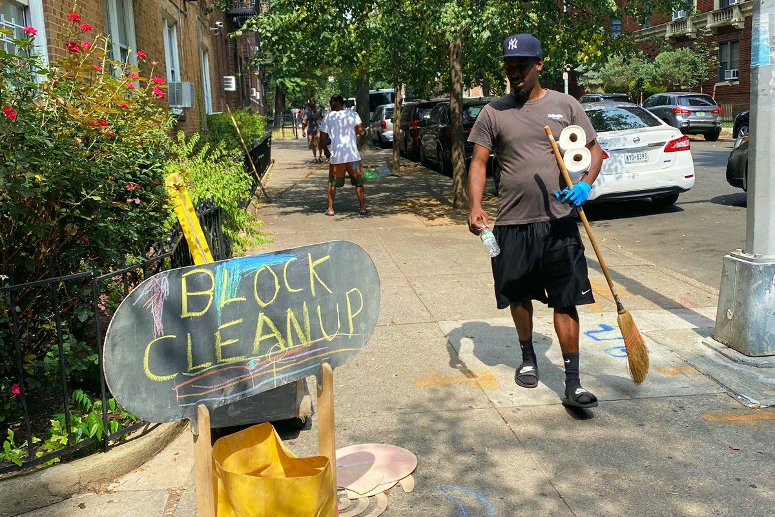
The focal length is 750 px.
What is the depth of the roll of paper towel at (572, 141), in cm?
410.2
